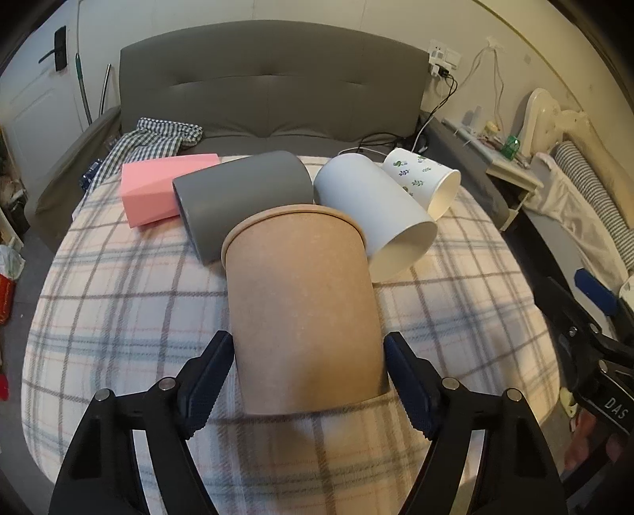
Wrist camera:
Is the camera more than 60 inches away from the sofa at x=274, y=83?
No
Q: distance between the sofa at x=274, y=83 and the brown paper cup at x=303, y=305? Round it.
Approximately 33 inches
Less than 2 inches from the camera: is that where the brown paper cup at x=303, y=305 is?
No
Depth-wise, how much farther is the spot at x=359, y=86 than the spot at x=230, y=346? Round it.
Approximately 22 inches
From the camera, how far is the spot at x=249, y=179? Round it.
Approximately 6 inches
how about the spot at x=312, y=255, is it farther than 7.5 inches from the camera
No
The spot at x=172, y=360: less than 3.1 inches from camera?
No
